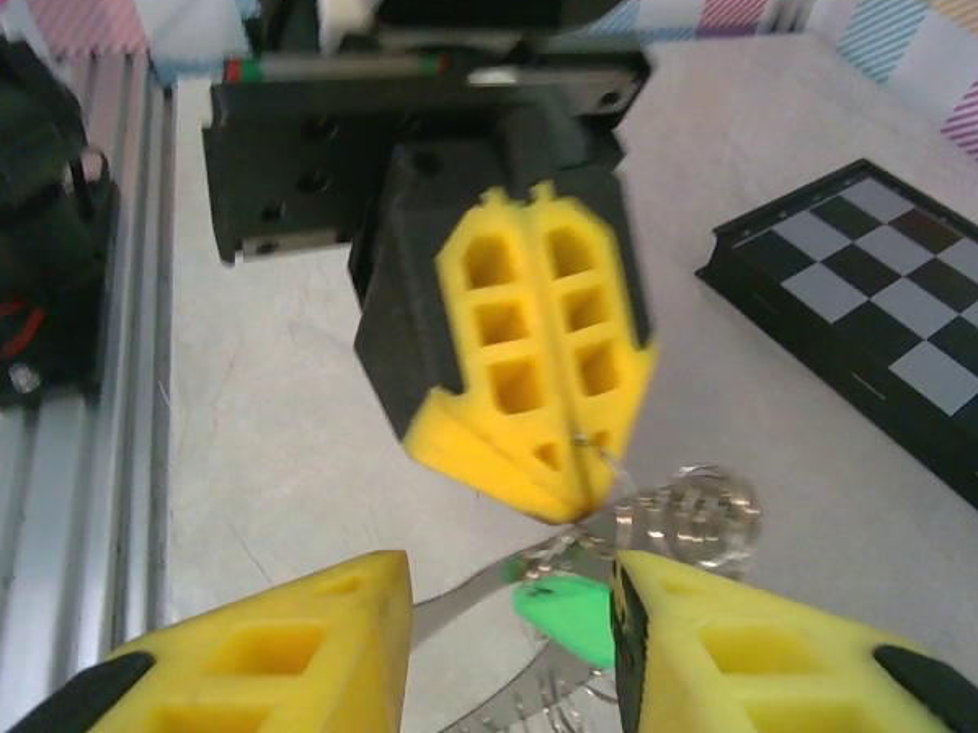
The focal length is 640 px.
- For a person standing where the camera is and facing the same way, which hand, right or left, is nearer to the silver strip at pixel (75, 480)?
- left
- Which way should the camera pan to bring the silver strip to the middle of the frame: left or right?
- left
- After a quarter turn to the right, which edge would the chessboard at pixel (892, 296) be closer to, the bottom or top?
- bottom
